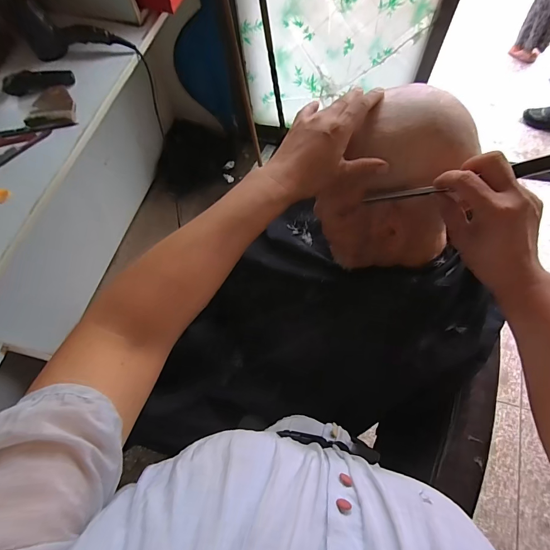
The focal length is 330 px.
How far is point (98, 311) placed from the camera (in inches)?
10.26

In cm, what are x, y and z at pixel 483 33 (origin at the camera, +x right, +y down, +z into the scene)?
(126.9, -145.0, 204.1)

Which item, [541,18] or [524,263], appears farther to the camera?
[541,18]

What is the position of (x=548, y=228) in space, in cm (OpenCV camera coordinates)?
(131.3, -21.7, 152.3)

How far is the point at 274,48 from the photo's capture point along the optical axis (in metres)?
1.385

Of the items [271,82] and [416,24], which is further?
[271,82]

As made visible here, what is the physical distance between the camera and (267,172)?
1.059 feet

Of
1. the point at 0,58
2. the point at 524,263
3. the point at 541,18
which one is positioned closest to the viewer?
the point at 524,263

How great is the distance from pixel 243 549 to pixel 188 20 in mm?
1687

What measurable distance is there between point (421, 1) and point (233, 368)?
135.6 centimetres

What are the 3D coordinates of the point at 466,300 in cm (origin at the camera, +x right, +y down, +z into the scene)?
(26.3, 3.6, 43.3)

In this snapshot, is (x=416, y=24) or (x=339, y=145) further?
(x=416, y=24)

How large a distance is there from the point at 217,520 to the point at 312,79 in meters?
1.632

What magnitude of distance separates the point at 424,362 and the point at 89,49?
1.168m

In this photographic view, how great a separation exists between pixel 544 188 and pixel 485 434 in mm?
1705

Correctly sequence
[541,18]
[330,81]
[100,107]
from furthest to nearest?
[541,18] → [330,81] → [100,107]

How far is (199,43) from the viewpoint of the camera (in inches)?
58.42

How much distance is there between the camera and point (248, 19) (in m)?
1.325

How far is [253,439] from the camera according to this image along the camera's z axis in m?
0.246

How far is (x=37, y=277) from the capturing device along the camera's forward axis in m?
1.240

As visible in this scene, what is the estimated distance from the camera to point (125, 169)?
5.055 ft

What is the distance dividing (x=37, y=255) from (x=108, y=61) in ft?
2.285

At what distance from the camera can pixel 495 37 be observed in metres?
2.016
